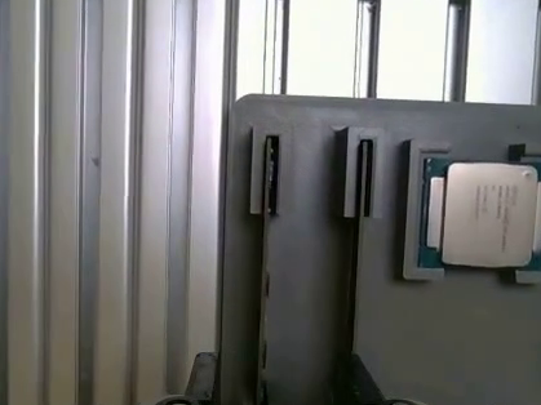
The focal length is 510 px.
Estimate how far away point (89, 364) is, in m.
0.229
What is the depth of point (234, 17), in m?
0.220
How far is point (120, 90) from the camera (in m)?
0.221
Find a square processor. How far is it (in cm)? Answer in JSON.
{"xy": [486, 210], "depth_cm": 20.4}
